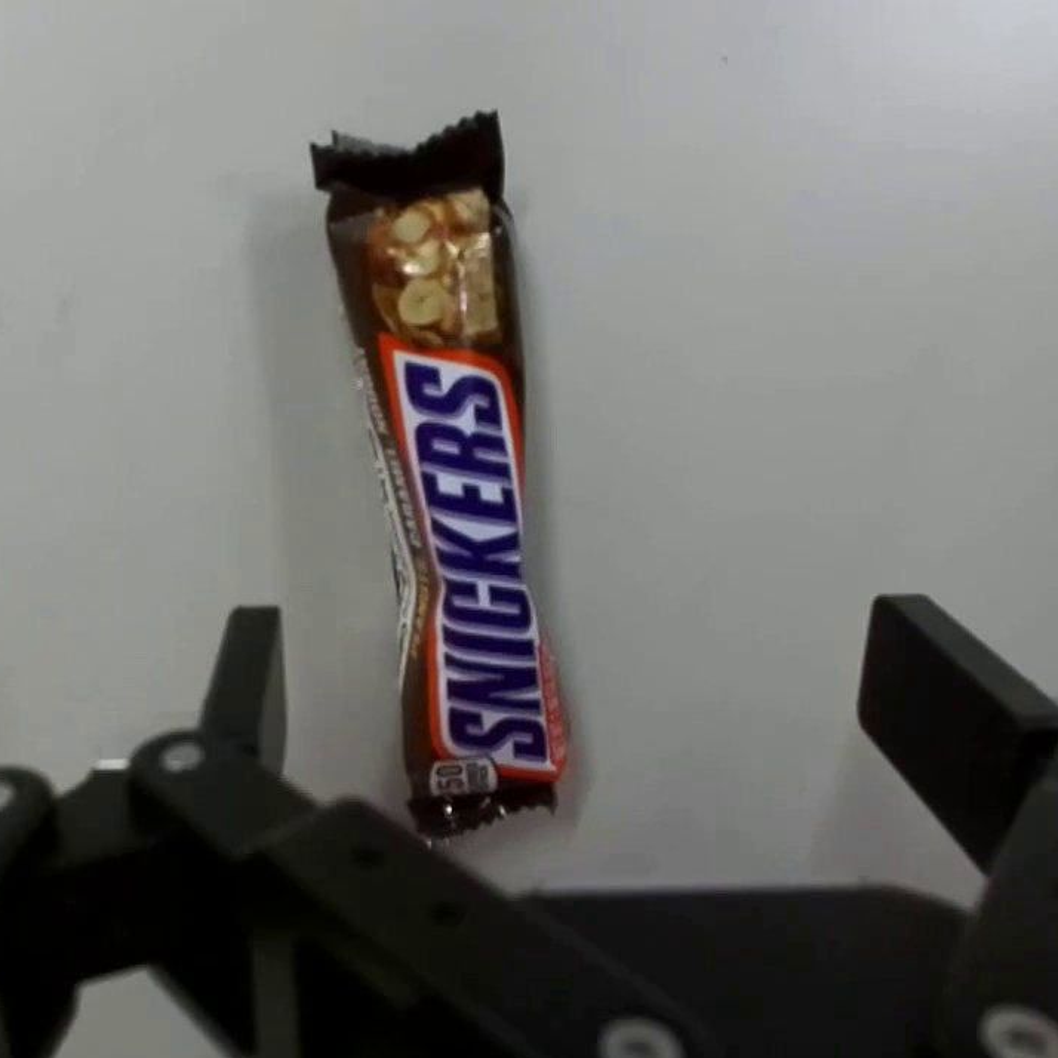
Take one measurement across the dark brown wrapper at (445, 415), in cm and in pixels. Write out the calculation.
True span ≈ 12.3 cm
Opposite edges: (407, 149), (503, 815)
Span in pixels = √((503 − 407)² + (815 − 149)²) = 673 px
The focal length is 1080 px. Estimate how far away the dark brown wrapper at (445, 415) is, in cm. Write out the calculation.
Distance = focal length × true span ÷ span in pixels = 1080 × 12.3 ÷ 673 = 19.7 cm
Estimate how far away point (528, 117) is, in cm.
20.0
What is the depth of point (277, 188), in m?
0.197
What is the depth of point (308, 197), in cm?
19.8
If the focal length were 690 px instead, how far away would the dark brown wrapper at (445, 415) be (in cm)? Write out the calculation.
Distance = focal length × true span ÷ span in pixels = 690 × 12.3 ÷ 673 = 12.6 cm
